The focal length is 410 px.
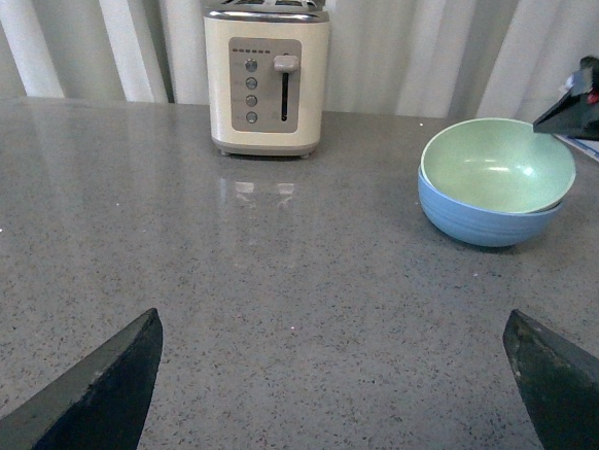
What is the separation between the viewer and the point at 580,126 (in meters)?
0.362

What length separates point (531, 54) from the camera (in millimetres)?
727

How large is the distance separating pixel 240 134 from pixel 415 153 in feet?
0.861

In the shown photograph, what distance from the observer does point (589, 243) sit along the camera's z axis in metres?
0.425

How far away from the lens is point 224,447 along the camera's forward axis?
22.1 cm

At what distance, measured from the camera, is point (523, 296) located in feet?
1.141

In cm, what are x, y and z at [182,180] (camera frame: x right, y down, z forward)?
(-14.3, -5.4, 50.2)

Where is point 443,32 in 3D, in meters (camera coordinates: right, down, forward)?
(0.245, -0.328, 0.712)

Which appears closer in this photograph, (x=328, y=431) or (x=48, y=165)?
(x=328, y=431)

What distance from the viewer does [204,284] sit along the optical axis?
0.338 metres

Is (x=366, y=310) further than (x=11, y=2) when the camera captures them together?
No

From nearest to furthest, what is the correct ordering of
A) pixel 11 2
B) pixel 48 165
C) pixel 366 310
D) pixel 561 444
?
pixel 561 444 < pixel 366 310 < pixel 48 165 < pixel 11 2

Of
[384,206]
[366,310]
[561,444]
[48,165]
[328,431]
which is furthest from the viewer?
[48,165]

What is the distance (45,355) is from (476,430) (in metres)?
0.277

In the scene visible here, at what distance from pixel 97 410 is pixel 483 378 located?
0.871 ft

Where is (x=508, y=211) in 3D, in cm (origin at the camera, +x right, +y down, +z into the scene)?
(21.8, -1.4, 43.0)

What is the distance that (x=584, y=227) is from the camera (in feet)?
1.488

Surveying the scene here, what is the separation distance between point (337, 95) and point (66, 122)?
0.471 m

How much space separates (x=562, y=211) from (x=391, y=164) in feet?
0.700

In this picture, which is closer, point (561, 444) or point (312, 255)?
point (561, 444)

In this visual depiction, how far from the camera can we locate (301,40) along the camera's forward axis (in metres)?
0.479

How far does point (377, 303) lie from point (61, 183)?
1.295 feet

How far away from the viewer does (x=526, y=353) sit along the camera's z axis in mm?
92
